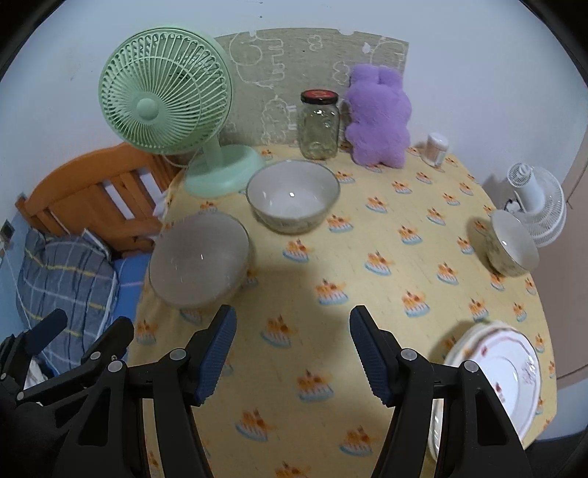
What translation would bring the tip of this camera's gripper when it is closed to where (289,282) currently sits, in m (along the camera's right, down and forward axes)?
(-0.005, 0.003, 0.165)

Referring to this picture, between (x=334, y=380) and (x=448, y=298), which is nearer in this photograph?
(x=334, y=380)

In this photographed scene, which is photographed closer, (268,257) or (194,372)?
(194,372)

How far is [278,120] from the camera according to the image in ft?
1.49

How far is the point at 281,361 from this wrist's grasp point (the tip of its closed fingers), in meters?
0.14

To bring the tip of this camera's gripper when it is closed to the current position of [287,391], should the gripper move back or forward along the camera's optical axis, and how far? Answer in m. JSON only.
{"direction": "forward", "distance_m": 0.087}

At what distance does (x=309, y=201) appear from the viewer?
33.9 centimetres

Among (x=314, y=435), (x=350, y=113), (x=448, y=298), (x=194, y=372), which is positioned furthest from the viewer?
(x=350, y=113)

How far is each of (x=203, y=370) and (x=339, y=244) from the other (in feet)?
0.91

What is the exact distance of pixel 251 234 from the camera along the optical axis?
1.121ft

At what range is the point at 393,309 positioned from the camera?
10.36 inches

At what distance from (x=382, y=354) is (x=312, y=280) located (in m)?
0.22

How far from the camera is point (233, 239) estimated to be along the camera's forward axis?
0.27 m

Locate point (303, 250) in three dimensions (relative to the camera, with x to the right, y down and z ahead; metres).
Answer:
(0.015, -0.002, 0.321)

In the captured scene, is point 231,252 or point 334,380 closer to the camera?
point 334,380

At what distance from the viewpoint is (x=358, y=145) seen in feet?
1.32

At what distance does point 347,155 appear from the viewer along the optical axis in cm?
45.8

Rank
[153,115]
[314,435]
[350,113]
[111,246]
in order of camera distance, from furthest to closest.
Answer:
1. [111,246]
2. [350,113]
3. [153,115]
4. [314,435]

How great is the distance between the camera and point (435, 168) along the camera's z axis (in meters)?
0.44

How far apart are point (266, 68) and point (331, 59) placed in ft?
0.44

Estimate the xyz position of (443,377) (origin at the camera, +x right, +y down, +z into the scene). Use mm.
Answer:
(56, 46, 60)

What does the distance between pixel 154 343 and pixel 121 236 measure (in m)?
0.68

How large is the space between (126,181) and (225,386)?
60.2 cm

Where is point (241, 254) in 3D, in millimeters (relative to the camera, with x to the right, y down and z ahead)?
(-56, 2, 245)

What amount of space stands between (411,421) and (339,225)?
1.037ft

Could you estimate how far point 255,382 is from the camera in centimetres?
22.3

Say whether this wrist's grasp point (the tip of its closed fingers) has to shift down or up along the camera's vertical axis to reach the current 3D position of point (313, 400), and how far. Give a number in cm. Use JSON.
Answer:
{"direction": "down", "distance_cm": 12.6}
